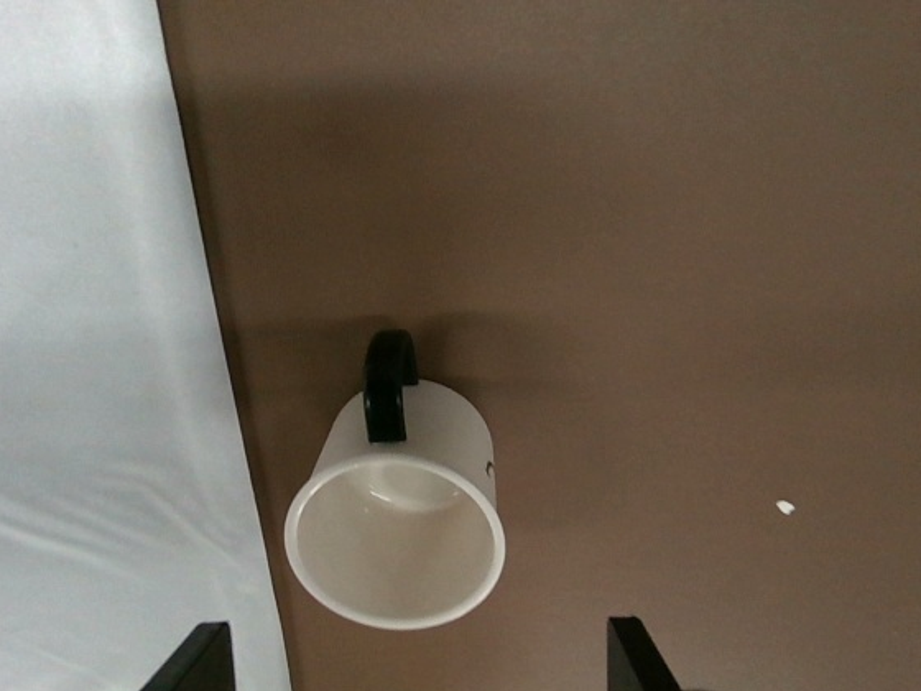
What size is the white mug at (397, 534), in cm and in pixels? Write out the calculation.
Actual size ≈ 12.2 cm
Endpoints: (355, 620), (465, 399)
Size in pixels = √((465 − 355)² + (620 − 399)²) = 247 px
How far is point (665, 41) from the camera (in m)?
0.263
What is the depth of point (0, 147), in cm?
29.0
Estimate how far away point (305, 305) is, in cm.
32.2
